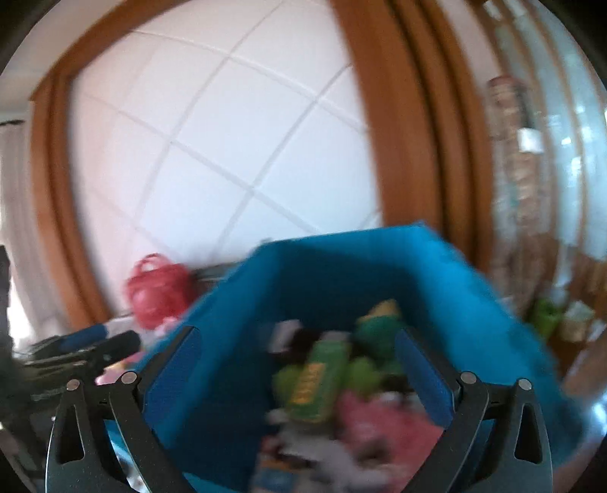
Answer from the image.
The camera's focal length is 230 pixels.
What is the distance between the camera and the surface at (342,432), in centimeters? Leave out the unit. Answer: 26
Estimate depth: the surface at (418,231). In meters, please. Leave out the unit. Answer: 0.50
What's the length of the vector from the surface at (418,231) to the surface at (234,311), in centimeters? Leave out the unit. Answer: 43
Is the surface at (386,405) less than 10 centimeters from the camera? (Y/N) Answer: N
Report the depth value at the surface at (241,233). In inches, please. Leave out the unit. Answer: 34
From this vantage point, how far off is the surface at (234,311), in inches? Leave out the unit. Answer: 15
